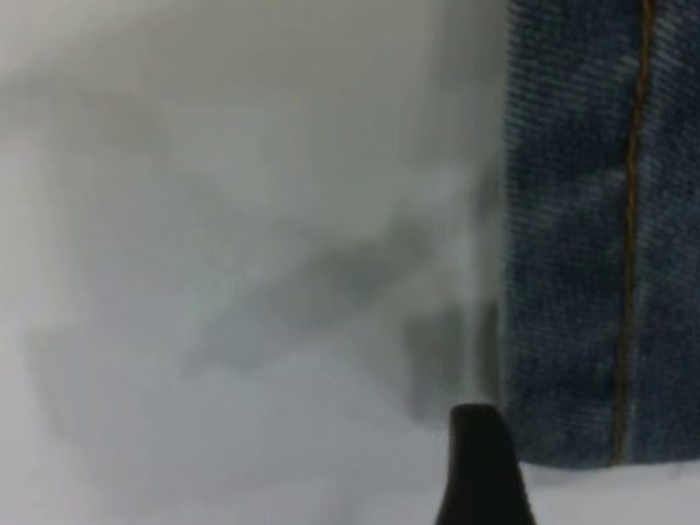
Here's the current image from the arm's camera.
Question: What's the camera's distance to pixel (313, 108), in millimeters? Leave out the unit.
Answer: 136

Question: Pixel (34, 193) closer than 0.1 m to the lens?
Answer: no

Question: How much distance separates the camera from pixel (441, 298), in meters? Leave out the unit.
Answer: 0.150

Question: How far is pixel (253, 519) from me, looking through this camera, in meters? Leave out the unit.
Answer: 0.175

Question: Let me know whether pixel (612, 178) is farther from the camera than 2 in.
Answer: yes

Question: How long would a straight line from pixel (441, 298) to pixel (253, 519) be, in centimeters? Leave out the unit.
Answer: 6.8

